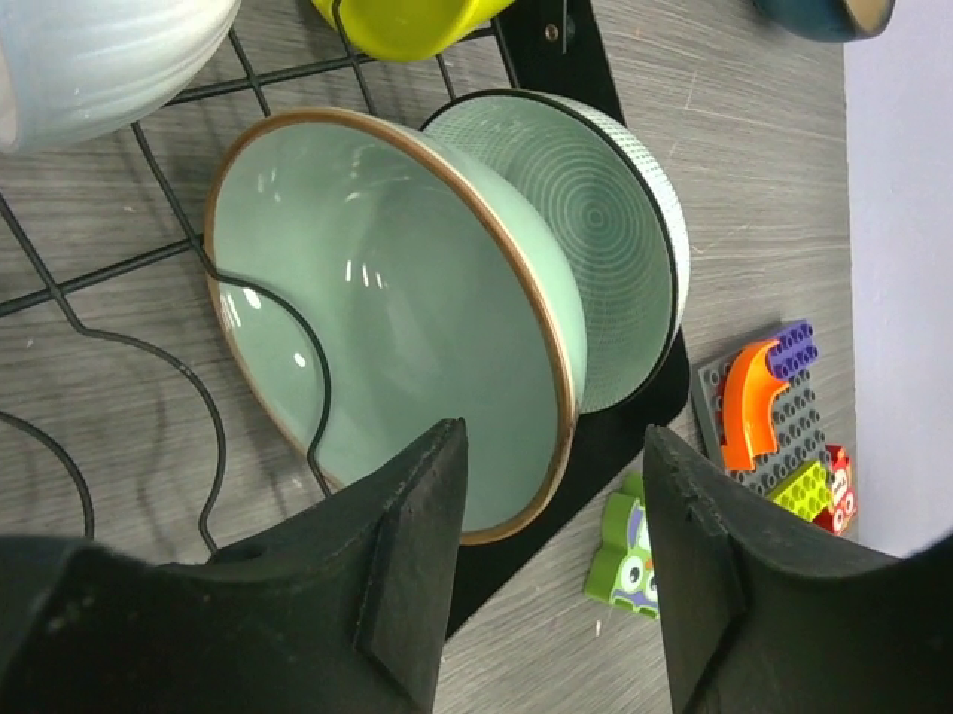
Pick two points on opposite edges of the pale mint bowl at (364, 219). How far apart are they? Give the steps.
Actual size: about 10.9 cm
Edges: (312, 108), (526, 524)
Size in pixels = sqrt((526 - 312)^2 + (524 - 108)^2) = 468 px
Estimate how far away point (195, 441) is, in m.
0.200
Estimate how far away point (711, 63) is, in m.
0.403
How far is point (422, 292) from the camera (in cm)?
18.7
